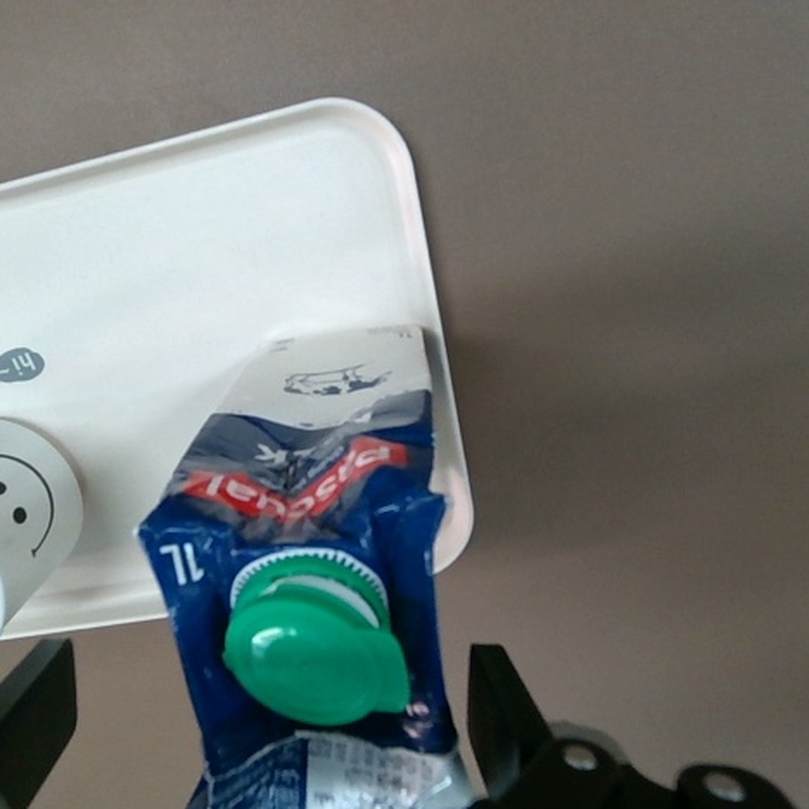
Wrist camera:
Query: Which lateral direction in the image, right or left, should the tray seen at x=89, y=301 be shifted to align with the gripper?
Result: right
Query: Approaching the tray seen at x=89, y=301: gripper down or up in the image?
Result: up
